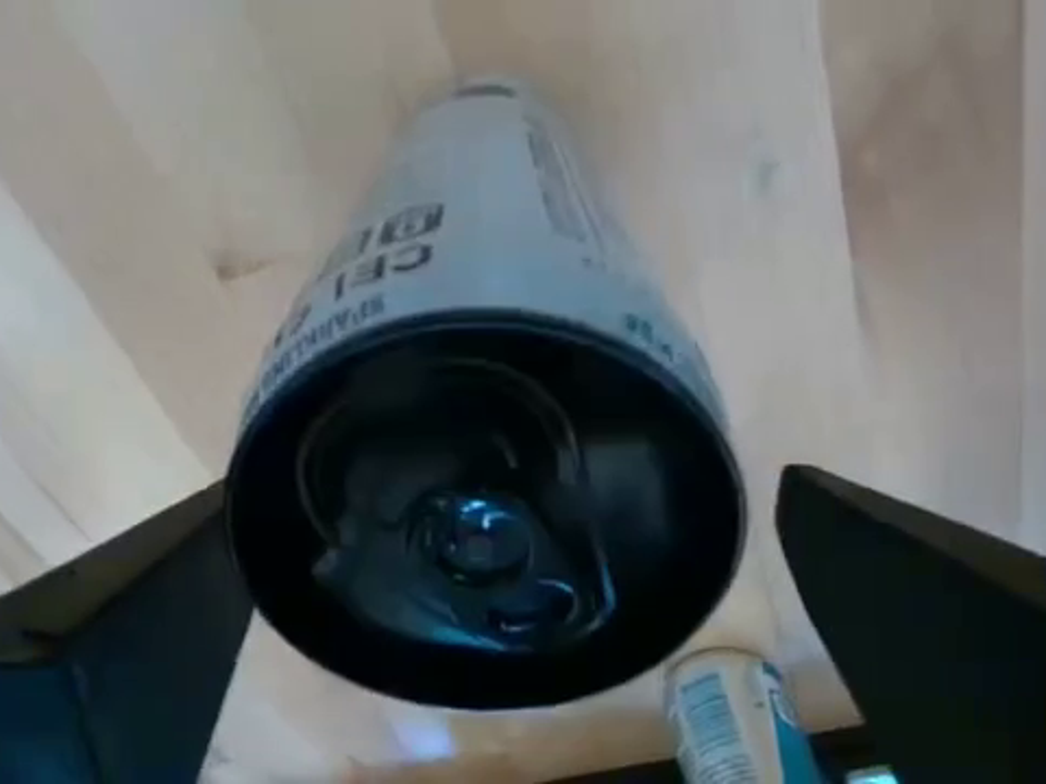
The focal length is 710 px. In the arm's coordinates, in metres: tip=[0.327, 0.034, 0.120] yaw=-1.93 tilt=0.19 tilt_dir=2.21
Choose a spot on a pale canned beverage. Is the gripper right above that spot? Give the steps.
Pale canned beverage: at (739, 737)
Going straight down, the gripper lands at: (516, 512)
Error right in the image ≈ 0.091 m
Error up in the image ≈ -0.174 m
Image right, in the arm's axes = (cos(yaw), sin(yaw)) = (cos(-1.93), sin(-1.93)) = (-0.352, -0.936)
Image up, in the arm's axes = (-sin(yaw), cos(yaw)) = (0.936, -0.352)
Move = error right × image right + error up × image up = 0.091 × (-0.352, -0.936) + (-0.174) × (0.936, -0.352) = (-0.195, -0.024) m
New position = tip + move = (0.327, 0.034) + (-0.195, -0.024) = (0.132, 0.010) m
Distance to move = √((-0.195)² + (-0.024)²) = 0.196 m
Lined up (within 0.02 m)? 0.196 ≥ 0.02, so no
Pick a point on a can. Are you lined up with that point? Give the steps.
Can: at (487, 486)
Going straight down, the gripper lands at: (516, 512)
Error right in the image ≈ -0.004 m
Error up in the image ≈ 0.019 m
Image right, in the arm's axes = (cos(yaw), sin(yaw)) = (cos(-1.93), sin(-1.93)) = (-0.352, -0.936)
Image up, in the arm's axes = (-sin(yaw), cos(yaw)) = (0.936, -0.352)
Move = error right × image right + error up × image up = -0.004 × (-0.352, -0.936) + 0.019 × (0.936, -0.352) = (0.019, -0.003) m
New position = tip + move = (0.327, 0.034) + (0.019, -0.003) = (0.346, 0.031) m
Distance to move = √(0.019² + (-0.003)²) = 0.019 m
Lined up (within 0.02 m)? 0.019 < 0.02, so yes
